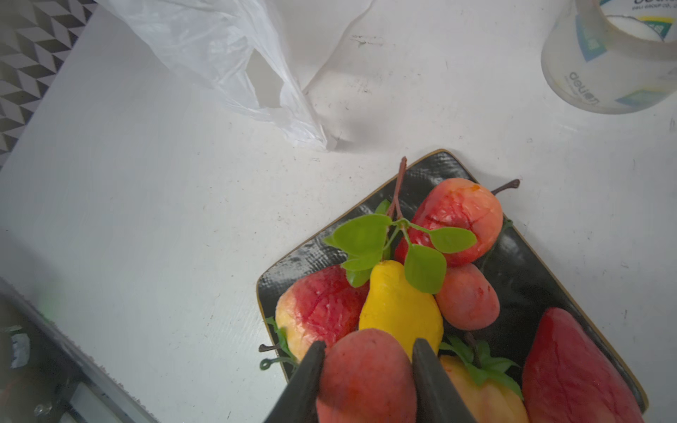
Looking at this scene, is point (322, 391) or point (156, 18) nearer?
point (322, 391)

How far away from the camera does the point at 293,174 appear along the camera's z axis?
24.1 cm

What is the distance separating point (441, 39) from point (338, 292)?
252 mm

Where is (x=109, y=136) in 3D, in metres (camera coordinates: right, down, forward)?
(-0.325, -0.100, 0.322)

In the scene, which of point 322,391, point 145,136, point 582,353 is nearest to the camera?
point 322,391

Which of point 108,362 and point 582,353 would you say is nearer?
point 582,353

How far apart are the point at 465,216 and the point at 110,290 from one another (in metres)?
0.36

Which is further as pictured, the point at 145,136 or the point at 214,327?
the point at 145,136

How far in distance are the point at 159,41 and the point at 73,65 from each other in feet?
1.37

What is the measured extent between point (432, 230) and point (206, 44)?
0.584ft

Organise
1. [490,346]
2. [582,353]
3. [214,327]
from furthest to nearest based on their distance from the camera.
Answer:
[214,327]
[490,346]
[582,353]

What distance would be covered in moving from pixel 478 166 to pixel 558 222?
0.227ft

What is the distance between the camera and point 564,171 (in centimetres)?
18.6

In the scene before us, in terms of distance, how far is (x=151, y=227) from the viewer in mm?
269

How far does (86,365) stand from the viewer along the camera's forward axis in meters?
0.25

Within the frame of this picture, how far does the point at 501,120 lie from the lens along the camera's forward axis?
8.14 inches

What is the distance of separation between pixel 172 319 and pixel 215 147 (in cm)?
17.6

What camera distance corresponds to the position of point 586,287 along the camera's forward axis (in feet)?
0.54

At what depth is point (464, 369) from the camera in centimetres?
13.2

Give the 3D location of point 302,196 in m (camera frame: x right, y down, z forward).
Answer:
(-0.044, -0.016, 0.233)

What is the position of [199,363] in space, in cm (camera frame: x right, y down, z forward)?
(-13.7, 13.0, 21.8)

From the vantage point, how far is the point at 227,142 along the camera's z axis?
27.2cm

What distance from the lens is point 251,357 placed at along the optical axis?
0.21 meters
